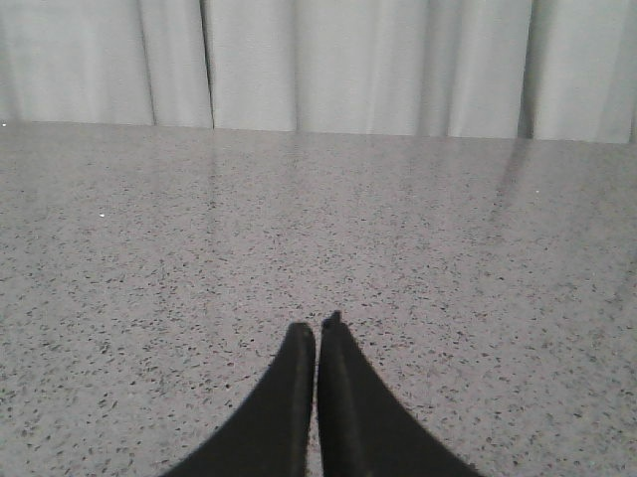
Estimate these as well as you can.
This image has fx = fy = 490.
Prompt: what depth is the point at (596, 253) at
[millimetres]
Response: The depth is 357 mm.

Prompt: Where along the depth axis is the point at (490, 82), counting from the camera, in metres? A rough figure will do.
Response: Somewhere near 0.61 m.

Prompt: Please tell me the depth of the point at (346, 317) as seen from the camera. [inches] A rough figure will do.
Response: Roughly 11 in.

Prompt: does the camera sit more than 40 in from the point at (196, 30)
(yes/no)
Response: no

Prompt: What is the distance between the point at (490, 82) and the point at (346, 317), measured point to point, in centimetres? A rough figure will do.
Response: It comes to 45 cm.

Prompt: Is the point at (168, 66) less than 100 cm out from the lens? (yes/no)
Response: yes

